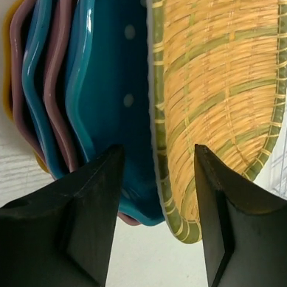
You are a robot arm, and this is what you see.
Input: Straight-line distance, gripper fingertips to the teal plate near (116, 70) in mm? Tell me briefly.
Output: Right now, the teal plate near (116, 70) is 47 millimetres from the gripper tips.
